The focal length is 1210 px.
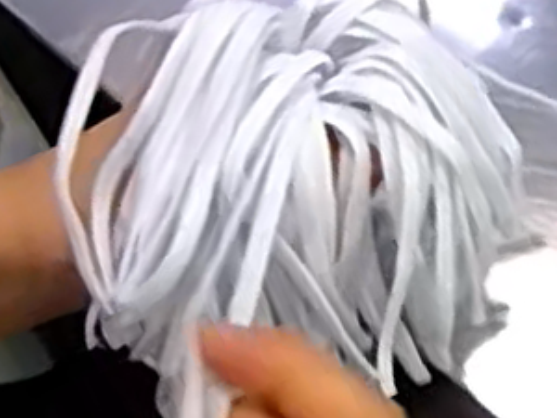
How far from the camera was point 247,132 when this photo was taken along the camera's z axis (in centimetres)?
33.1

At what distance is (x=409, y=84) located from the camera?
0.338 metres

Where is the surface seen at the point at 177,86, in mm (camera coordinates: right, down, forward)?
(-27, -33, 335)

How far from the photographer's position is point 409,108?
0.338 metres

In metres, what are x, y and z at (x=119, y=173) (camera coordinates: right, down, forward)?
(-0.043, -0.010, 0.342)

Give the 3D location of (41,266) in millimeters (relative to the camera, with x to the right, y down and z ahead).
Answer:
(-69, 17, 374)

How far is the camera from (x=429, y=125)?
13.35 inches

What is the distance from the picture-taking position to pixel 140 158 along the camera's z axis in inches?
13.27

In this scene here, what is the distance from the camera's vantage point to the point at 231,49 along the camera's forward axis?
1.094 ft

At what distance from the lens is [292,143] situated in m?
0.336

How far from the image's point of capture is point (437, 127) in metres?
0.340

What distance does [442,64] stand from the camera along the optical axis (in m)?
0.354
